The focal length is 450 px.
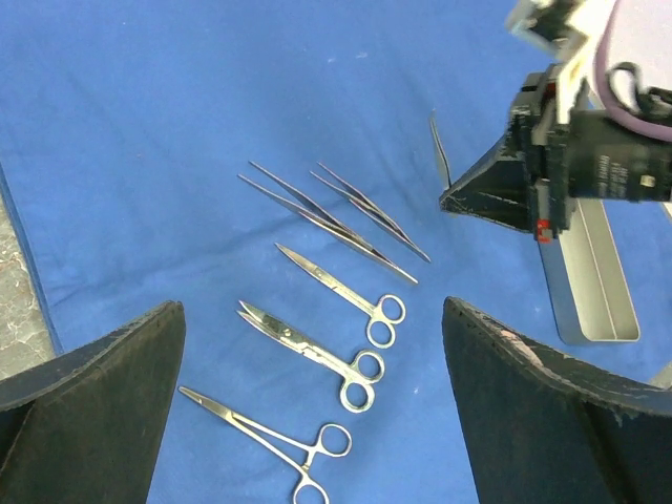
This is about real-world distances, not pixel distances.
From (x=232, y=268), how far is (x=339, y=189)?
136 millimetres

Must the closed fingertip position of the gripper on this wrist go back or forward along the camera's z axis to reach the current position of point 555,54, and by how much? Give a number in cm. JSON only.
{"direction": "forward", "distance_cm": 10.3}

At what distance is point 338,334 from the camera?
0.390 metres

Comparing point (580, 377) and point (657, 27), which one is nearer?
point (580, 377)

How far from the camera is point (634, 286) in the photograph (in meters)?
0.563

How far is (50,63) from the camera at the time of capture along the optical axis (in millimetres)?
374

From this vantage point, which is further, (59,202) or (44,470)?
(59,202)

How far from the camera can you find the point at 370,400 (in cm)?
37.8

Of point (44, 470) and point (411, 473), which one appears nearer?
point (44, 470)

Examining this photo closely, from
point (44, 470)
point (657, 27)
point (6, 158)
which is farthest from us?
point (657, 27)

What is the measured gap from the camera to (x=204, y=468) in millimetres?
314

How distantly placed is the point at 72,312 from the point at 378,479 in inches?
10.39

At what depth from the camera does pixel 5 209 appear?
1.068 feet

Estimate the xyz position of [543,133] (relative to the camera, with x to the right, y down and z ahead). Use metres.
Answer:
(0.121, -0.069, 0.269)

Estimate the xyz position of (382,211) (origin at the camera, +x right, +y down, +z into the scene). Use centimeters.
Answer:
(4.5, -4.0, 45.2)

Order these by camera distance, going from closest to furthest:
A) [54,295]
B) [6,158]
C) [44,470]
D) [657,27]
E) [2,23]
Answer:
[44,470] → [54,295] → [6,158] → [2,23] → [657,27]

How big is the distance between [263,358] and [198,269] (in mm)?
88

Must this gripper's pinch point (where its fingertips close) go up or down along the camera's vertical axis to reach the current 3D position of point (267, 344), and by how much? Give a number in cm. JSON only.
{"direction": "down", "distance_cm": 5.6}

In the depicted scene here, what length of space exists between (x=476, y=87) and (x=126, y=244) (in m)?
0.460

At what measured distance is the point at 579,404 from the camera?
0.073 m

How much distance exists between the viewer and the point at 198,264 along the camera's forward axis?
1.192 feet

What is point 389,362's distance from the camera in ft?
1.306

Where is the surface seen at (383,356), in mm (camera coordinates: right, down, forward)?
(41, 91, 399)

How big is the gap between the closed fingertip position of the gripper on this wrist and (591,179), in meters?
0.221

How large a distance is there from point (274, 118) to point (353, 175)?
0.316ft

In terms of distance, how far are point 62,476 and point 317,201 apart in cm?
36.6

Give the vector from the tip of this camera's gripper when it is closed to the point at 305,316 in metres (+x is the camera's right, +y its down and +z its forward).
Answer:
(-0.019, 0.036, 0.235)
